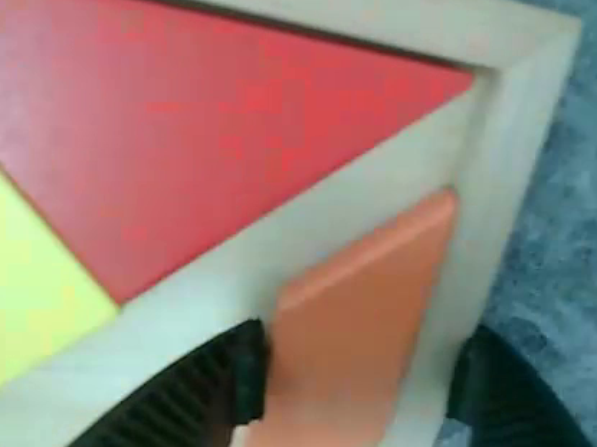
- range to point 321,22: 4 inches.
- range to the tray wall at 499,170: 4 inches.
- range to point 417,403: 5 inches.
- range to point 141,338: 5 inches.
- range to point 288,29: 4 inches.
- range to point 154,43: 4 inches.
- point 357,337 camera distance: 5 inches.
- depth to point 453,326: 5 inches.
